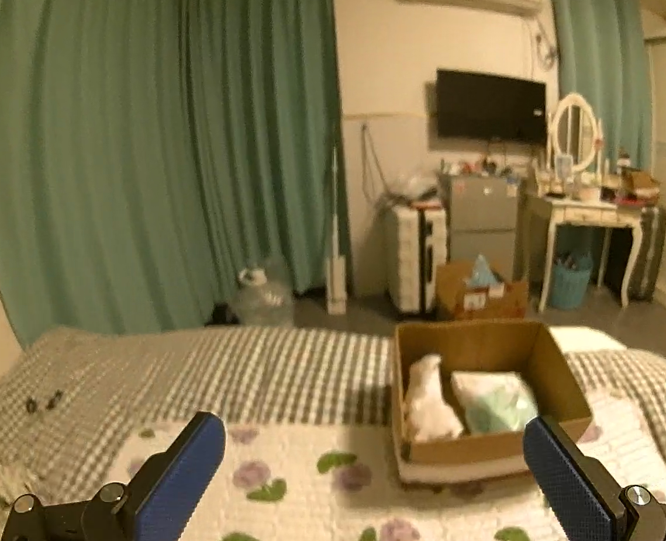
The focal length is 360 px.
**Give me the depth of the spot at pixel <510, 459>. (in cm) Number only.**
31.1

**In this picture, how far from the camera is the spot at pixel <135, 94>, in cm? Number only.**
136.8

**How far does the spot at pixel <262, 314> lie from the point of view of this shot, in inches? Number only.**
66.7

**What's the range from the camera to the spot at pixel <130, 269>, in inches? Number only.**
53.3

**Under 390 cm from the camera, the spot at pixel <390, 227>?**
yes

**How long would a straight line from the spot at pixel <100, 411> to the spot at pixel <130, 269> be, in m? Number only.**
1.013

